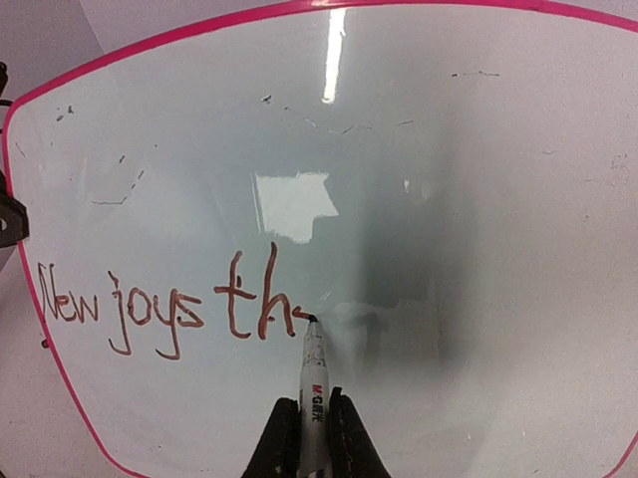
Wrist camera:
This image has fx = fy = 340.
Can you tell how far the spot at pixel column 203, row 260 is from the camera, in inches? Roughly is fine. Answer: 6 inches
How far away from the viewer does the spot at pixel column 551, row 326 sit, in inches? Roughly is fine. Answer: 5 inches
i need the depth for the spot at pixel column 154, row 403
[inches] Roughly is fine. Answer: 7 inches
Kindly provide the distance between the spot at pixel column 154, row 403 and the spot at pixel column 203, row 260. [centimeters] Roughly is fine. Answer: 11 centimeters
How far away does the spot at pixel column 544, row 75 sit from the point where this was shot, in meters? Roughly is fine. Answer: 0.10 meters
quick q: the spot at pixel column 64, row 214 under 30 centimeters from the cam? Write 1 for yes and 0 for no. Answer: 1
